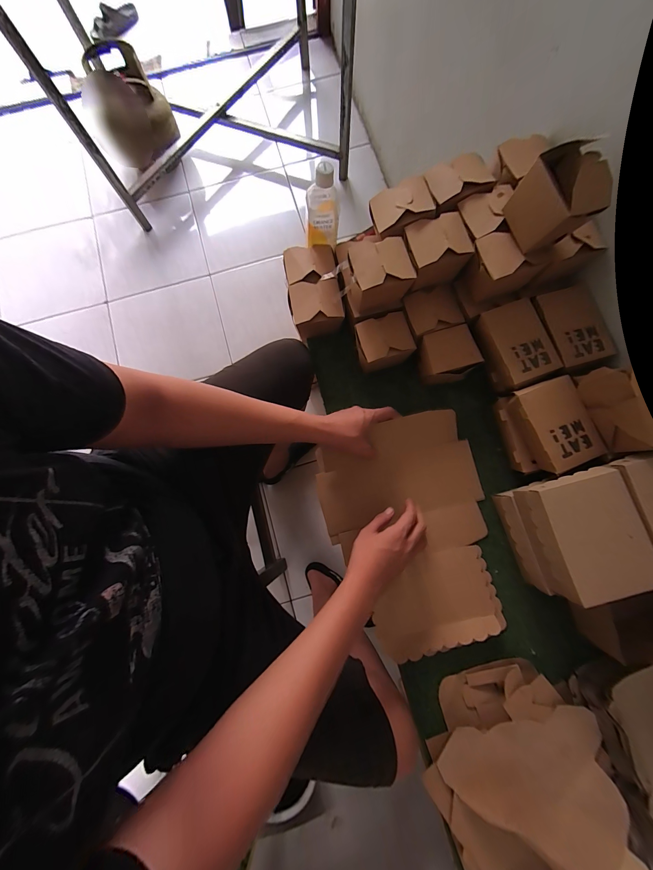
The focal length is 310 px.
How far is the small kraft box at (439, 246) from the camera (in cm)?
54.2
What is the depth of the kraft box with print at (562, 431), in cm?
54.2
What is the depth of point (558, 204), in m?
0.401
